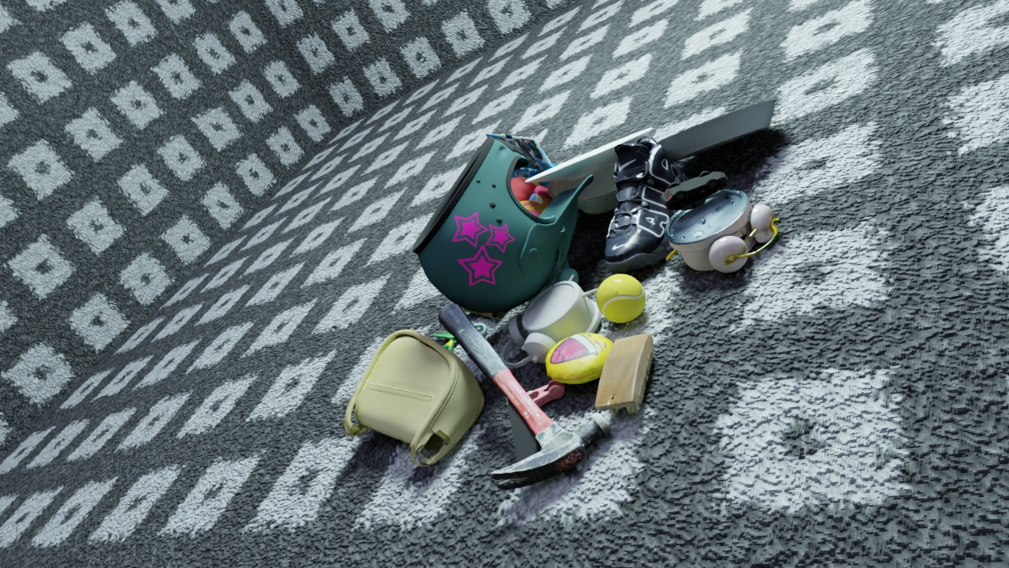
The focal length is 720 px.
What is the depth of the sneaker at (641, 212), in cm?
108.4
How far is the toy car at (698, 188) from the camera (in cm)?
98.9
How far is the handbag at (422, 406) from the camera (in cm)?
104.1
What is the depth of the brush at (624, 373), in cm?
85.3
